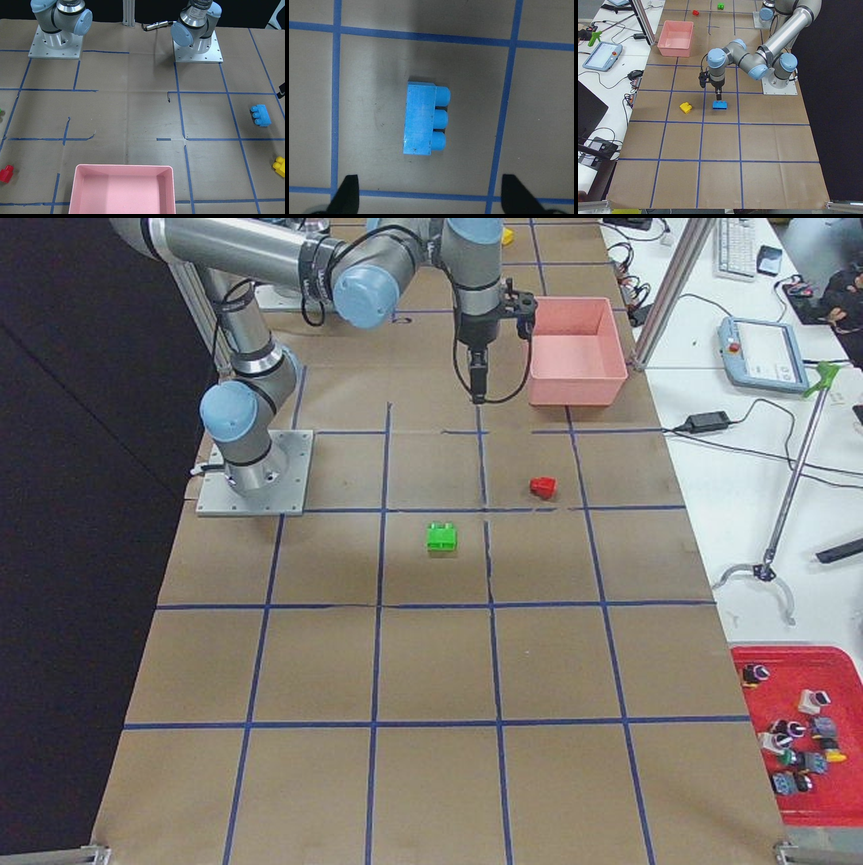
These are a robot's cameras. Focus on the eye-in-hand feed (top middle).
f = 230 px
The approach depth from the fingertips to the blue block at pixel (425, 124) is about 15.1cm.
